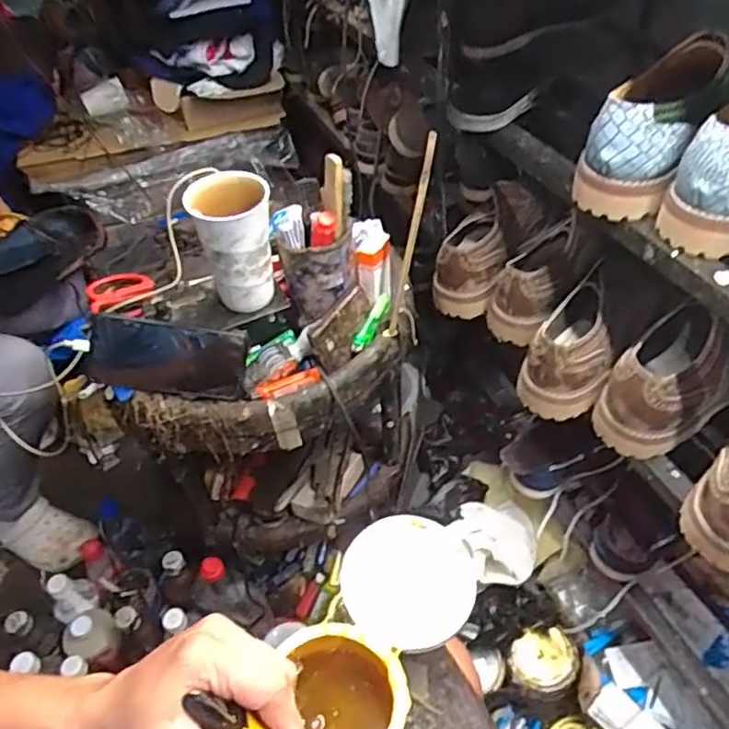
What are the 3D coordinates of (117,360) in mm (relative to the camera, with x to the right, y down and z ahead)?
(-428, -7, 1078)

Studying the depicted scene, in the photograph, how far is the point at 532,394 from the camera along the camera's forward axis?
0.698m

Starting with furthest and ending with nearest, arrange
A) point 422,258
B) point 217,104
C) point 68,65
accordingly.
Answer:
point 68,65 → point 217,104 → point 422,258

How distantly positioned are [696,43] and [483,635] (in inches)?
30.15

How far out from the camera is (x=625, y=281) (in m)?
0.697

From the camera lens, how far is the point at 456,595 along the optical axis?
50.4 cm

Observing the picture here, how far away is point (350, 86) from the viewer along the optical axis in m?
1.084

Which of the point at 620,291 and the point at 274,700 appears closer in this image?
the point at 274,700

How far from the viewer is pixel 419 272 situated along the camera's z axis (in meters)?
1.161

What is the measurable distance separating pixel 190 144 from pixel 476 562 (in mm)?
1020

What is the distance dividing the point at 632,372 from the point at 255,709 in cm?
45.1

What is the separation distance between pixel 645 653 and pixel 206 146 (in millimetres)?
1236

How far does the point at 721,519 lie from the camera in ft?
1.738

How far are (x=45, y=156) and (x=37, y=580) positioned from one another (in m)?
0.823

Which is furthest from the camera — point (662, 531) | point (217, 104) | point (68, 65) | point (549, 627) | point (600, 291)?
point (68, 65)

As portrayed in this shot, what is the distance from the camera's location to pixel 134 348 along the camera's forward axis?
3.593 ft

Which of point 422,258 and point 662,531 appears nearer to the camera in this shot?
point 662,531

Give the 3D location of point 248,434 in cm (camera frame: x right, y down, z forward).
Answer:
(-12.8, 7.7, 68.5)

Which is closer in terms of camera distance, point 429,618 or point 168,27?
point 429,618

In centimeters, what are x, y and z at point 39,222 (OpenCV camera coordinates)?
(-57.0, -24.9, 109.1)

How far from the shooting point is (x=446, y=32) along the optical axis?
697mm

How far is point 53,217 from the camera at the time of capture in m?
1.099

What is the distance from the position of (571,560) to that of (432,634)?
49.2 centimetres
